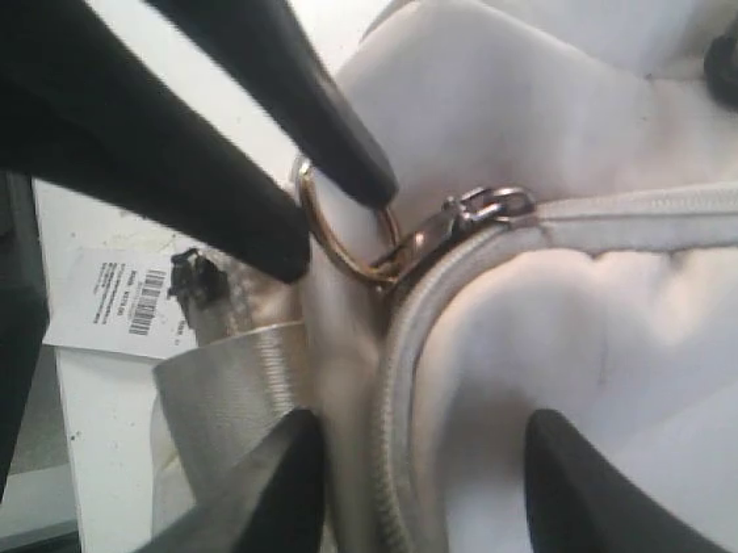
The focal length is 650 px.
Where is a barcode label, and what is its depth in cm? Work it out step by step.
Location: (125, 309)
Opposite edges: (120, 352), (133, 249)
Size in pixels = √((133 − 120)² + (352 − 249)²) = 104 px
True size ≈ 4.9 cm
Distance from the camera = focal length × true size / size in pixels = 650 × 4.9 / 104 = 30.6 cm
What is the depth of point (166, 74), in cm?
34.4
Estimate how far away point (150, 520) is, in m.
0.263
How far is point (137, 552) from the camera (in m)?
0.074
